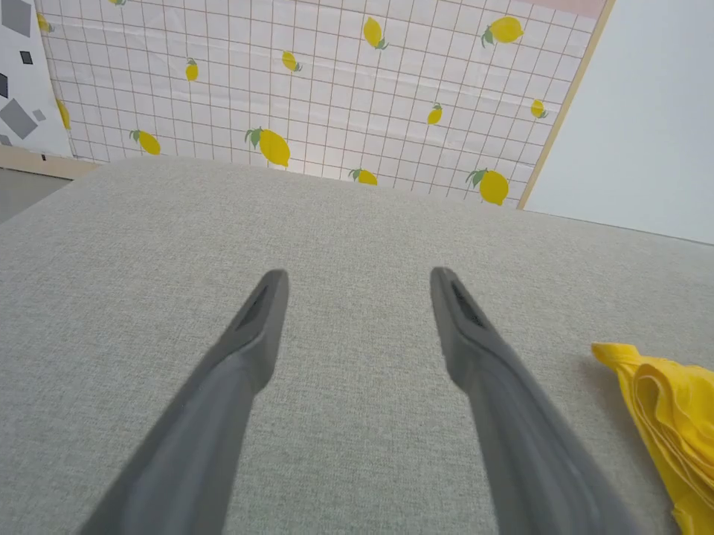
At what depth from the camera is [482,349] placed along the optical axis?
83 millimetres

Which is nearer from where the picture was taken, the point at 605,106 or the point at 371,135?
the point at 371,135

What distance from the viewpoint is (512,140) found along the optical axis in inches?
34.61

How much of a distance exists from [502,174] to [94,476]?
0.971 meters

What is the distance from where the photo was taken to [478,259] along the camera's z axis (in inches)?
13.24

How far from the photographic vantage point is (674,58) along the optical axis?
0.898 metres

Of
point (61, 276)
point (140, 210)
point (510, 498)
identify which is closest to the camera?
point (510, 498)

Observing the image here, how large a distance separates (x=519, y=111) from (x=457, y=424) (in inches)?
33.16

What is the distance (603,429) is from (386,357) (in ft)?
0.437

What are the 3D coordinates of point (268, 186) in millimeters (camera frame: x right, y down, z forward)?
(-99, -92, 403)

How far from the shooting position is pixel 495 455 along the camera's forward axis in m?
0.070

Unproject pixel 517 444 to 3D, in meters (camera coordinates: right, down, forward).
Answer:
(0.028, 0.031, 0.065)

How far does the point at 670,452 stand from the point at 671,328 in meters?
0.151

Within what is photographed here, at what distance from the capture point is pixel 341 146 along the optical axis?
91.0cm

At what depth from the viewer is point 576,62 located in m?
0.775

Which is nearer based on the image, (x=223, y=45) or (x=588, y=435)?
(x=588, y=435)

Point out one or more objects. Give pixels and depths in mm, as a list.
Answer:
- lemon-print grid panel [315, 88]: 833 mm
- plain white panel [703, 111]: 968 mm

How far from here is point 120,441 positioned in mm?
173
